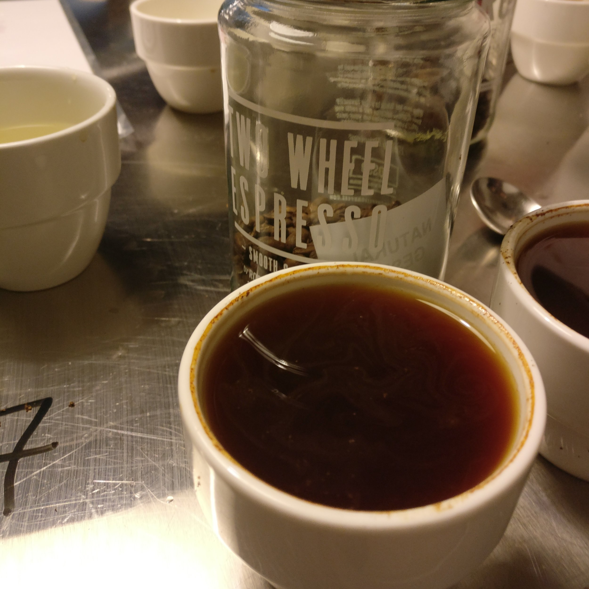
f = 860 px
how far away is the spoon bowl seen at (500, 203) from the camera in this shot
18 inches, roughly.

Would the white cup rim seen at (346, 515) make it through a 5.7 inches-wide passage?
yep

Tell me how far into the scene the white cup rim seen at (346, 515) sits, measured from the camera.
Maybe 9 inches.

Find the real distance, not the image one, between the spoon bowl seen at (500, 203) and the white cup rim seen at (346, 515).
My estimate is 10 inches.

